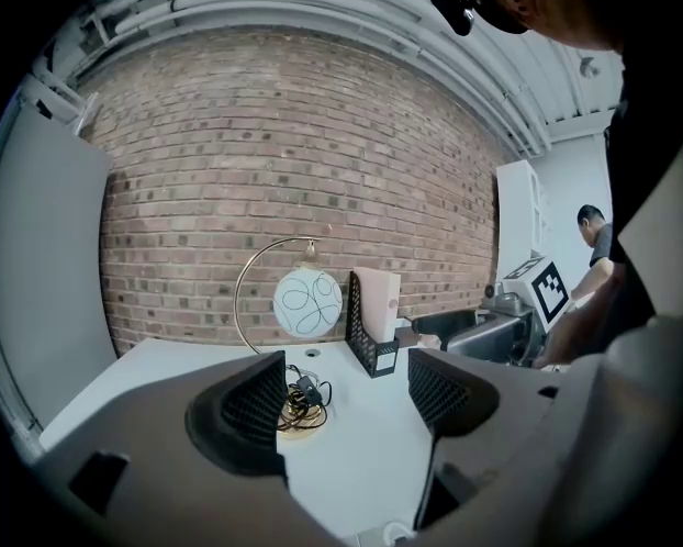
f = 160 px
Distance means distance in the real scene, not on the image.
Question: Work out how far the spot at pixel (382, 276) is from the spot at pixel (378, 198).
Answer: 38.4 cm.

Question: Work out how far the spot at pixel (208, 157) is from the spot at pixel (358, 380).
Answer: 93.1 cm.

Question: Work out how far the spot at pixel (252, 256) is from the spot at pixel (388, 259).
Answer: 55.1 cm.

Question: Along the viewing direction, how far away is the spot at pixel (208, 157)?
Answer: 44.0 cm.

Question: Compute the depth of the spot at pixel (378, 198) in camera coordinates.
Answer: 66.1 cm.

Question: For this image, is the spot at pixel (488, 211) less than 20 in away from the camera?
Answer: No.

